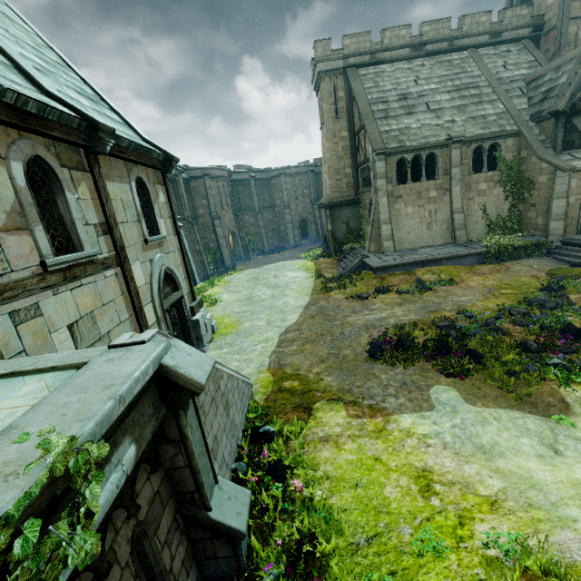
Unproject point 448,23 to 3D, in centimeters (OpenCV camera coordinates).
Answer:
(1186, -2013, 2188)

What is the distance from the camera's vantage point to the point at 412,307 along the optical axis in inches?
525

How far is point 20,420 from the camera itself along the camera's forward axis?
242 cm

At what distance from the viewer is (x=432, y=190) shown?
1981cm

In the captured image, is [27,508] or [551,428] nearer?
[27,508]

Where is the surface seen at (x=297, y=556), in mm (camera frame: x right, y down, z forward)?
(101, 3949, 4320)

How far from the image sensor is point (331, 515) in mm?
4891

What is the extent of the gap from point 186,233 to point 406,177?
69.9 ft

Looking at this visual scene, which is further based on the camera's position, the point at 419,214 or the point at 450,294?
the point at 419,214

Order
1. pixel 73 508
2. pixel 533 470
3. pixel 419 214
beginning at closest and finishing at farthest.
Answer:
1. pixel 73 508
2. pixel 533 470
3. pixel 419 214

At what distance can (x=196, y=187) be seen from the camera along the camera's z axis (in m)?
29.1

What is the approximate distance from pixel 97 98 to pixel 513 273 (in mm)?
20140

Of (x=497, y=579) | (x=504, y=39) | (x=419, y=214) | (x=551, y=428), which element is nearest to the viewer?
(x=497, y=579)

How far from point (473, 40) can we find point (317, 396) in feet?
96.0

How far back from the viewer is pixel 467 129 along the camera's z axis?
19.1 metres

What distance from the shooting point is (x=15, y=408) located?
9.06 ft

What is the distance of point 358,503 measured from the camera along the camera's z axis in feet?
16.8

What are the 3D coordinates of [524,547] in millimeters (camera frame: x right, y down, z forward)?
(2818, 3103, 3502)

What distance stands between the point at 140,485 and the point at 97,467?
112 cm

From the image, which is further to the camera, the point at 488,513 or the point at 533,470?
the point at 533,470

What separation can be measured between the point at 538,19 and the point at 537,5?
1442 millimetres

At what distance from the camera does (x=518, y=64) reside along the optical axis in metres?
21.3

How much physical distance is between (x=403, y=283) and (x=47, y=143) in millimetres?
15477
